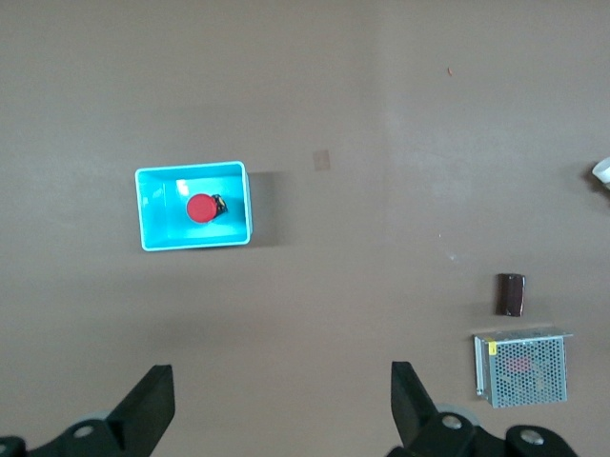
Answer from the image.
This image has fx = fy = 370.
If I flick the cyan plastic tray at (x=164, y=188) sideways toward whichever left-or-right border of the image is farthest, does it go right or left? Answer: Right
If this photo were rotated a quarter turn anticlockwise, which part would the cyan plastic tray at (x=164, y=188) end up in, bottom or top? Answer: Bottom
